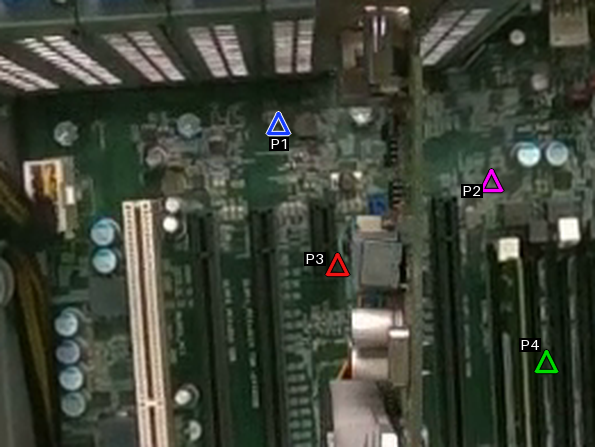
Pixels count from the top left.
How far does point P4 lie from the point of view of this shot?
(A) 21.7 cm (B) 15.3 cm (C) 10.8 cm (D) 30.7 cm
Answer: D
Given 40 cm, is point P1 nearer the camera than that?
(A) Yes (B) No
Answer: A
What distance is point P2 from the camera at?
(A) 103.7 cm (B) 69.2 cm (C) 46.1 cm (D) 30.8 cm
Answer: D
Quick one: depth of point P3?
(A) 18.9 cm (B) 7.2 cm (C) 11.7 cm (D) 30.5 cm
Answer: D
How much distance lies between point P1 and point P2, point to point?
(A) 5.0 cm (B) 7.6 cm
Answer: B
